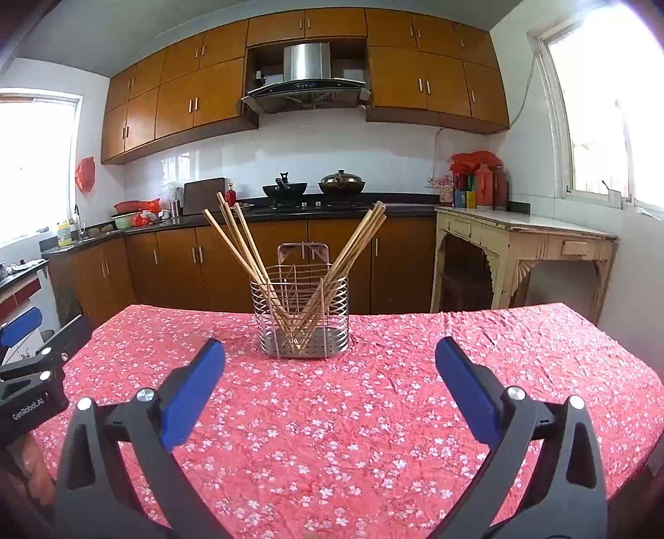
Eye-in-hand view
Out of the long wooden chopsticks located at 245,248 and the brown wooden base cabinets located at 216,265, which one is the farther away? the brown wooden base cabinets
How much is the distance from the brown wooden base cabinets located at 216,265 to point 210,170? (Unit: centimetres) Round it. 94 cm
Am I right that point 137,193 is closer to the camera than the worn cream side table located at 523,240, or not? no
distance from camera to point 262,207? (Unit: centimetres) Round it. 185 cm
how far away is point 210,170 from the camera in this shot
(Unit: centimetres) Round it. 189 cm
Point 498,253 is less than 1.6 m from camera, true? yes
